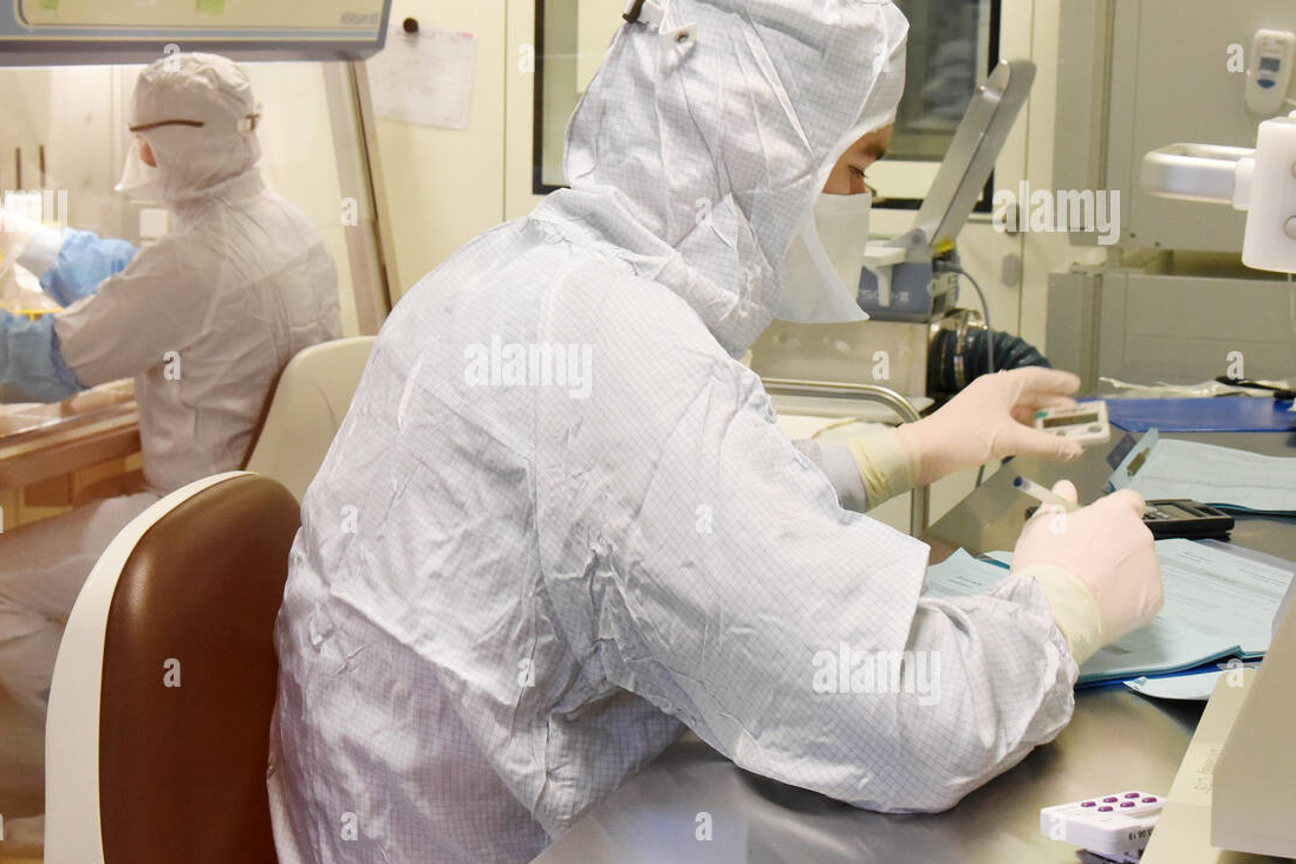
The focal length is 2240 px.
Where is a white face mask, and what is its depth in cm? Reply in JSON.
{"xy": [826, 261], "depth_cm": 232.6}
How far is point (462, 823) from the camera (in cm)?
210.1
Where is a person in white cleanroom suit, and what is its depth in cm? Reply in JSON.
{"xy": [660, 481], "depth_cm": 194.6}
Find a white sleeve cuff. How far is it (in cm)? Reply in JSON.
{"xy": [1070, 608], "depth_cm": 204.9}
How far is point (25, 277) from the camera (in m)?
3.823
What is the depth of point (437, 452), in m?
2.081
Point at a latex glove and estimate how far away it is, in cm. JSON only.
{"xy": [990, 423], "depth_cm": 259.4}
